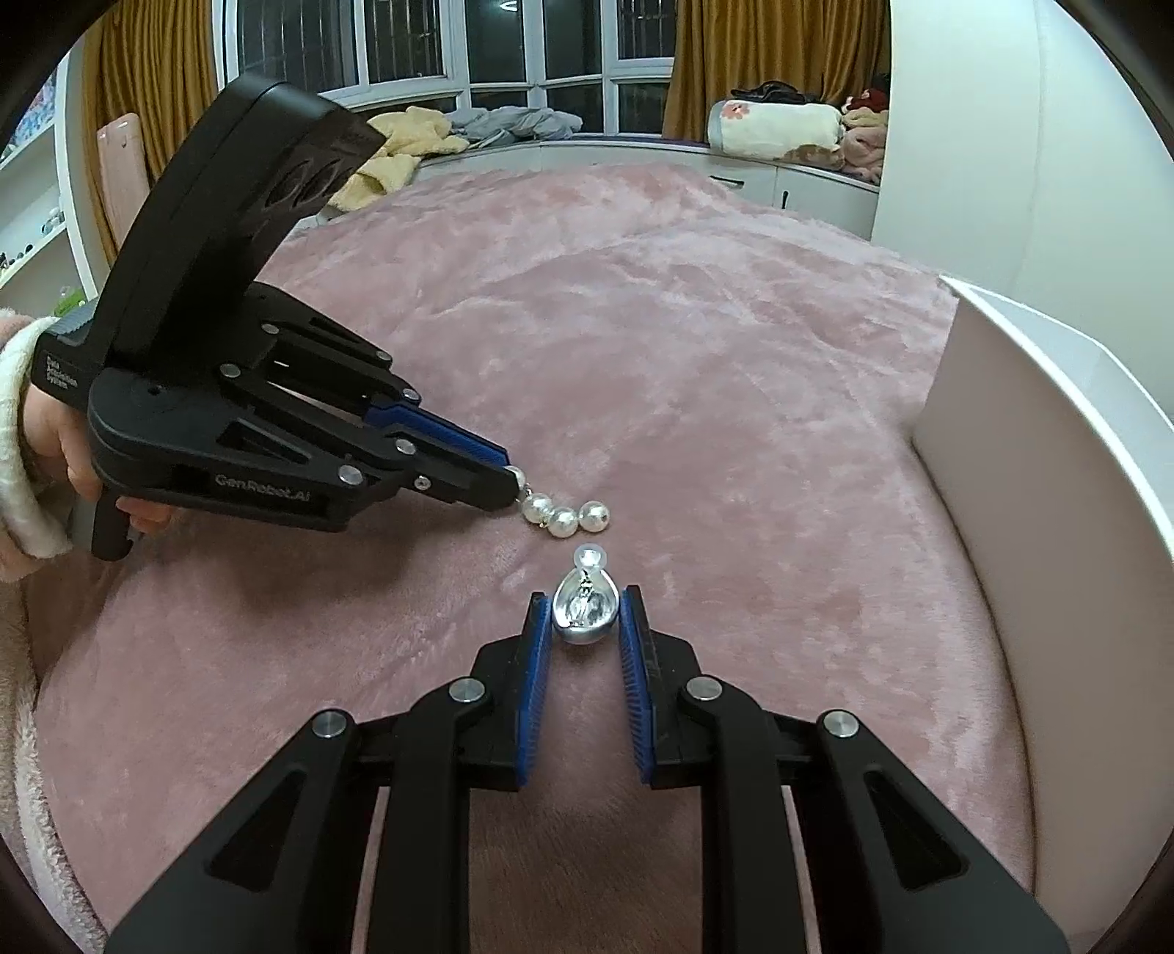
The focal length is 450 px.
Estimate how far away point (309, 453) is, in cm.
10.2
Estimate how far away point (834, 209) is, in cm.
103.9
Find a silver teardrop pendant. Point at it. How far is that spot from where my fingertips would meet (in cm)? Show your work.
Where the fingertips would meet: pixel (590, 611), depth ≈ 12.9 cm
Silver teardrop pendant: pixel (582, 606), depth ≈ 11.7 cm
Ahead = object depth - fingertip depth = 11.7 - 12.9 = -1.2 cm
Right of the fingertips ≈ -0.2 cm
Down from the fingertips ≈ -0.5 cm
Straight-line distance = sqrt(ahead^2 + right^2 + down^2) = sqrt((-1.2)^2 + (-0.2)^2 + (-0.5)^2) = 1.3 cm
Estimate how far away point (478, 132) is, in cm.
147.6
